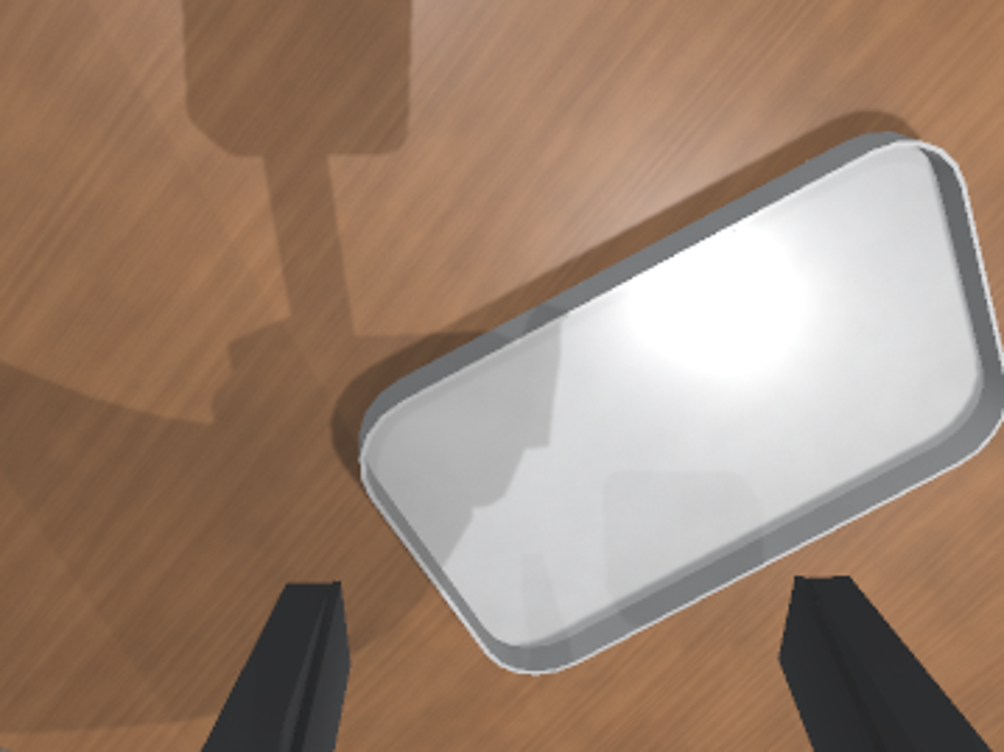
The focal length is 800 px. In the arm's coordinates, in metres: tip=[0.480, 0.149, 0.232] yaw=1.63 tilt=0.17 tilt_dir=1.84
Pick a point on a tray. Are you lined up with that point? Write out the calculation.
Tray: at (697, 406)
Spot straight below the gripper: (431, 215)
Offset right in the picture: about 0.113 m
Offset up in the picture: about -0.093 m
Picture right, in the arm's axes = (cos(yaw), sin(yaw)) = (cos(1.63), sin(1.63)) = (-0.059, 0.998)
Picture up, in the arm's axes = (-sin(yaw), cos(yaw)) = (-0.998, -0.059)
Move = offset right * picture right + offset up * picture up = 0.113 * (-0.059, 0.998) + (-0.093) * (-0.998, -0.059) = (0.086, 0.118) m
Target = tip + move = (0.480, 0.149) + (0.086, 0.118) = (0.566, 0.267) m
Distance to move = sqrt(0.086^2 + 0.118^2) = 0.146 m
Lined up (within 0.02 m)? 0.146 >= 0.02, so no
